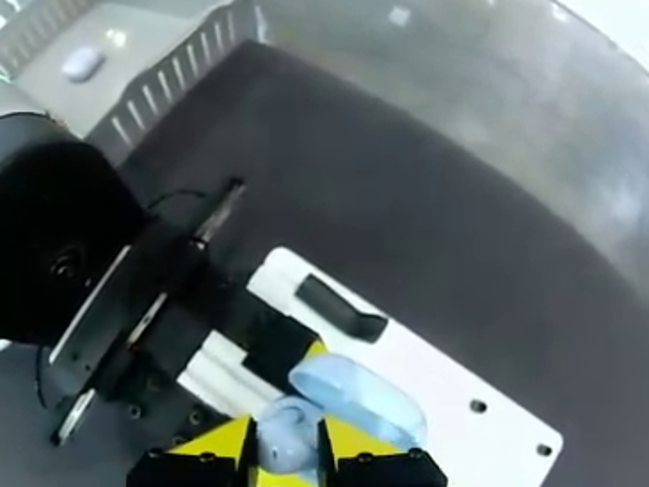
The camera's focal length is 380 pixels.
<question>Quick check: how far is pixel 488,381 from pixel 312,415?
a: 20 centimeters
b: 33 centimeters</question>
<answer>a</answer>
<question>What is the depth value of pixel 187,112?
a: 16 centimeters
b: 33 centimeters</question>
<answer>b</answer>
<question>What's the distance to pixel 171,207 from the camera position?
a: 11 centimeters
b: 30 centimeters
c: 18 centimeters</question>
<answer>b</answer>
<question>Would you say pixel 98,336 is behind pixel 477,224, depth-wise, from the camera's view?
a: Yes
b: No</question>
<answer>b</answer>
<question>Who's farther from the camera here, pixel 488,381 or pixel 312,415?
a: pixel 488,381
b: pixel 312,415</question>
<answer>a</answer>
